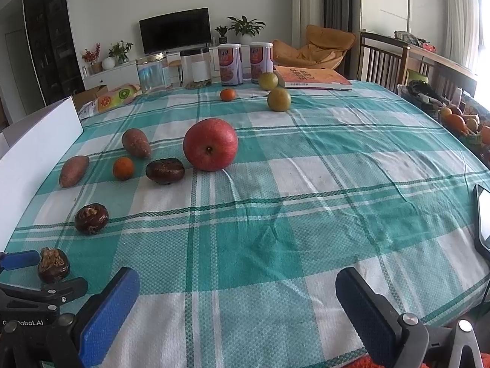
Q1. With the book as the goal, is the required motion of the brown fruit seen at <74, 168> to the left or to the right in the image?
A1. Right.

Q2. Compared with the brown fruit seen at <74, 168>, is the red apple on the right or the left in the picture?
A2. Right.

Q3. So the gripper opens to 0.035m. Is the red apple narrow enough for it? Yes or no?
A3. No.

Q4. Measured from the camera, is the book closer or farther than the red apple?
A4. Farther.

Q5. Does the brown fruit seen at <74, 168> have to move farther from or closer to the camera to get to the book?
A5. Farther.

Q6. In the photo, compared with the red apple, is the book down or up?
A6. Up.

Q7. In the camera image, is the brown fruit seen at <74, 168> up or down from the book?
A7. Down.

